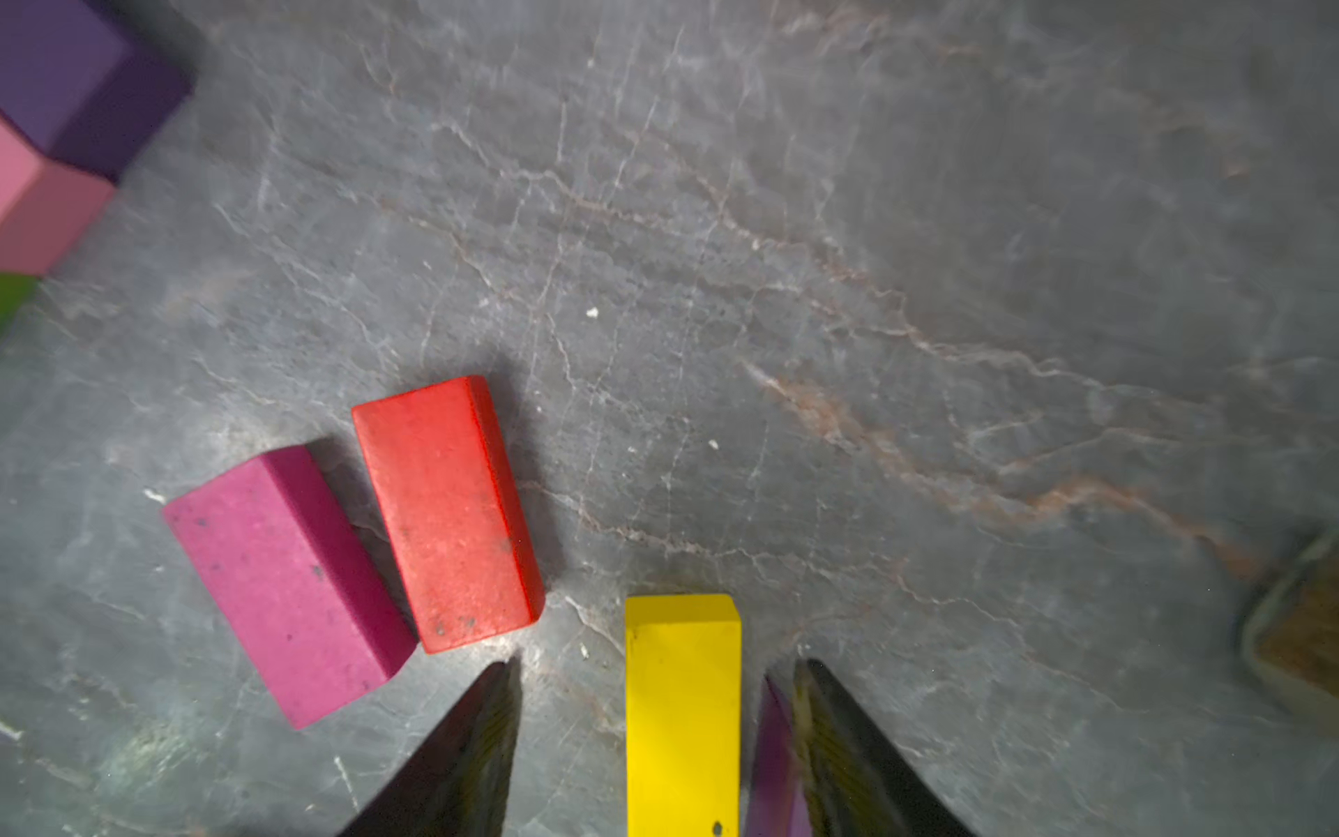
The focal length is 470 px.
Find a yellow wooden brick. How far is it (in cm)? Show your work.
Location: (685, 637)
Opposite edges: (626, 715), (740, 715)
Apparent span = 740 - 626 = 114 px
Real span: about 2.9 cm
Depth = focal length * real span / apparent span = 470 * 2.9 / 114 = 12.0 cm
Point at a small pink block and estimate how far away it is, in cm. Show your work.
Location: (262, 530)
Opposite edges: (229, 471), (357, 697)
Apparent span = sqrt((357 - 229)^2 + (697 - 471)^2) = 260 px
Real span: about 6.0 cm
Depth = focal length * real span / apparent span = 470 * 6.0 / 260 = 10.8 cm
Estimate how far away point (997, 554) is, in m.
0.137
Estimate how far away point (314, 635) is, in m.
0.116
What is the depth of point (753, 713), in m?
0.138
